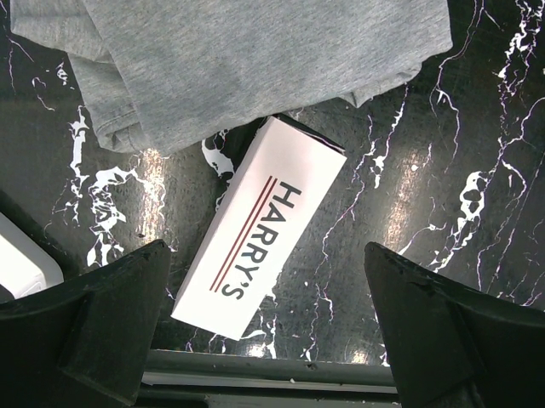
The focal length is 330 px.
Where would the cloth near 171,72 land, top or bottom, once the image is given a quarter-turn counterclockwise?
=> bottom
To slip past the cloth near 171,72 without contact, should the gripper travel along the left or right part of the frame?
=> right
